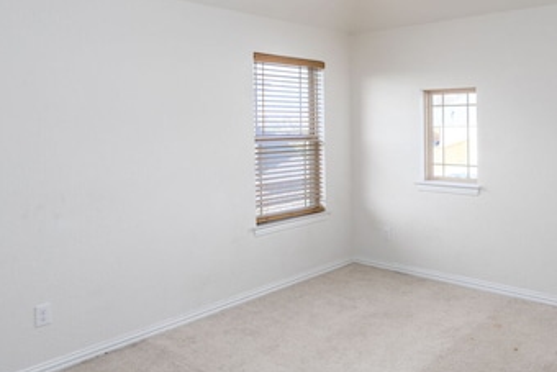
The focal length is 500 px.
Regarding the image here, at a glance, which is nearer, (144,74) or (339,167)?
(144,74)

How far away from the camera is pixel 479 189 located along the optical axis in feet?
13.5

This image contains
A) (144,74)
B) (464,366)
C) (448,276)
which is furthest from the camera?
(448,276)

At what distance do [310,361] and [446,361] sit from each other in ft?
2.70

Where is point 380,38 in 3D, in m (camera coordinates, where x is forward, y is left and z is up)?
(4.69, -1.00, 1.44)

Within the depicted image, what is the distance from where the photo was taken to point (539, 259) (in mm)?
3843

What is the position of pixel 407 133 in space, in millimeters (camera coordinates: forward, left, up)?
(4606, -1222, 494)

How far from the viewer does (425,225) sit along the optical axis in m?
4.57

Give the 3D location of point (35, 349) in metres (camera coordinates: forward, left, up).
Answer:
(3.32, 1.36, -0.91)

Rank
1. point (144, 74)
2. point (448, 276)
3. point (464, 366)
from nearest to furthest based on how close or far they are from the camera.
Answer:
point (464, 366) → point (144, 74) → point (448, 276)

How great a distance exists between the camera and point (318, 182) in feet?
16.2

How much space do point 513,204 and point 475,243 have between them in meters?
0.49

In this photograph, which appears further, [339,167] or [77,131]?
[339,167]

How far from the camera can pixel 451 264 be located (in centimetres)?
442

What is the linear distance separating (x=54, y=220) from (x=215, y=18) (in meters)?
1.80

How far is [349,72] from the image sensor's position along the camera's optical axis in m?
4.99

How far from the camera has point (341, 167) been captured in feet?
16.5

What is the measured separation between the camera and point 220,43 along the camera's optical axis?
3973 millimetres

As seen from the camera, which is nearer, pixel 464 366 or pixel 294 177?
pixel 464 366

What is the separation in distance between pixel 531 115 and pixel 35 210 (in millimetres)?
3510

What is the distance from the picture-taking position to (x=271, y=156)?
4511mm

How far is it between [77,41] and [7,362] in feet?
6.17

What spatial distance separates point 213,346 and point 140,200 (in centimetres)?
109
